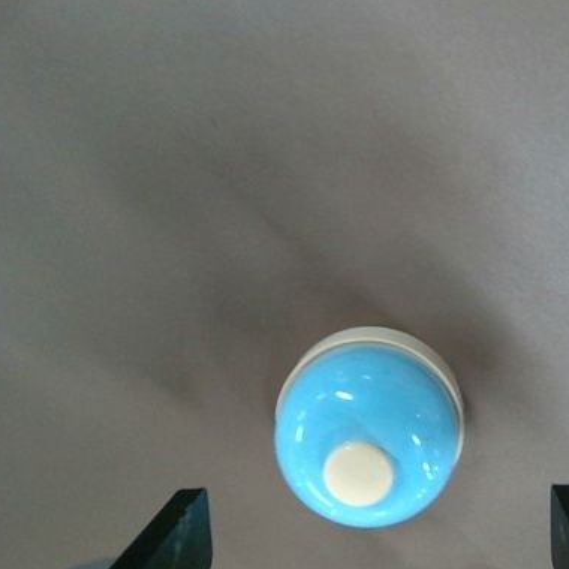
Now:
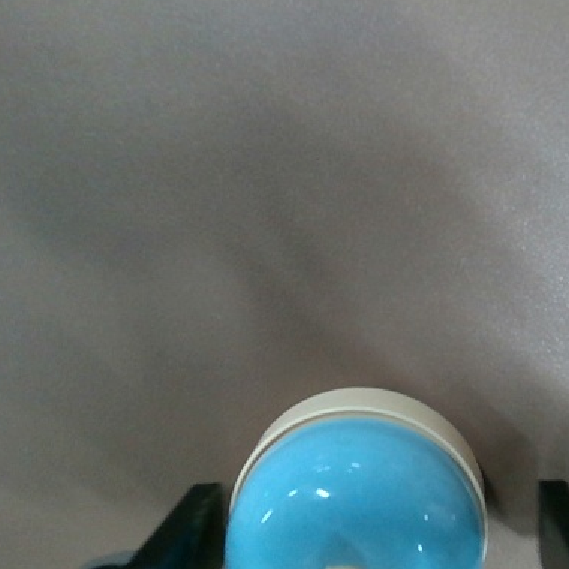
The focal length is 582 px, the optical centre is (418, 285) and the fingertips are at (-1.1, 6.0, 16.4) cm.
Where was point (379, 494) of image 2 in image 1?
[383, 396]
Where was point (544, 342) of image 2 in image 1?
[504, 291]
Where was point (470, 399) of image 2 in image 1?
[450, 333]
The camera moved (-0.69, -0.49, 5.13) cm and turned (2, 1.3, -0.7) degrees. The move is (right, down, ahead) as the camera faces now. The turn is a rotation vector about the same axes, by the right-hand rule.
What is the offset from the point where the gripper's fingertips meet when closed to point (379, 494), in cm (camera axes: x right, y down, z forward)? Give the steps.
Same point in image 1: (383, 396)
Lens distortion: small
Without the rotation = (383, 396) rotated by (-2, -1.3, 0.7) degrees = (368, 417)
Parallax in y = 417 - 494 = -77 px
Pixels from centre = 417 - 285 = 132 px
Depth = (focal length * move down - pixels from centre * move ahead) / parallax = (582 * (-0.49) - 132 * 5.13) / (-77) = (-285.18 - 677.16) / (-77) = -962.34 / (-77) = 12.5 cm
Right of the camera = (x - centre x) * depth / focal length = (379 - 418) * 12.5 / 582 = -0.8 cm
Down from the camera = (y - centre y) * depth / focal length = (494 - 285) * 12.5 / 582 = 4.5 cm
From the fingertips = (right, down, depth) - fingertips = (-0.8, 4.5, 12.5) - (-1.1, 6.0, 16.4) = (0.3, -1.5, -3.9) cm
Between the fingers? no
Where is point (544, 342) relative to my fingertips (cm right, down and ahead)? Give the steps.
Same point in image 1: (504, 291)
Lens distortion: small
Without the rotation = (504, 291) rotated by (-2, -1.3, 0.7) degrees = (490, 312)
Parallax in x = 490 - 544 = -54 px
Pixels from centre = 490 - 418 = 72 px
Depth = (focal length * move right - pixels from centre * move ahead) / parallax = (582 * (-0.69) - 72 * 5.13) / (-54) = (-401.58 - 369.36) / (-54) = -770.94 / (-54) = 14.3 cm
Right of the camera = (x - centre x) * depth / focal length = (544 - 418) * 14.3 / 582 = 3.1 cm
Down from the camera = (y - centre y) * depth / focal length = (342 - 285) * 14.3 / 582 = 1.4 cm
From the fingertips = (right, down, depth) - fingertips = (3.1, 1.4, 14.3) - (-1.1, 6.0, 16.4) = (4.2, -4.6, -2.1) cm
Between the fingers? no
